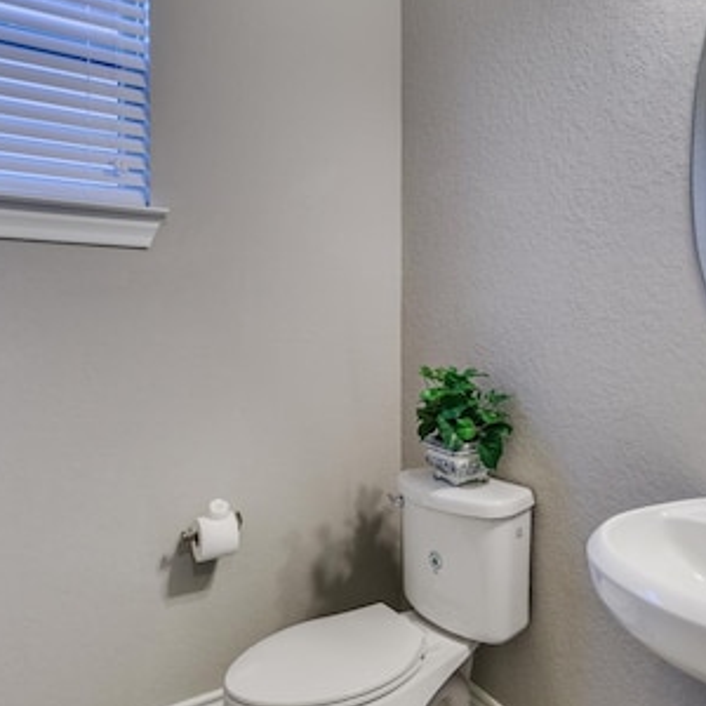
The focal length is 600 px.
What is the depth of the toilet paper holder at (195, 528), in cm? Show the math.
Opposite edges: (182, 532), (242, 527)
Real span ~ 15.8 cm
Span in pixels = sqrt((242 - 182)**2 + (532 - 527)**2) = 60 px
Depth = focal length * real span / span in pixels = 600 * 15.8 / 60 = 158.0 cm
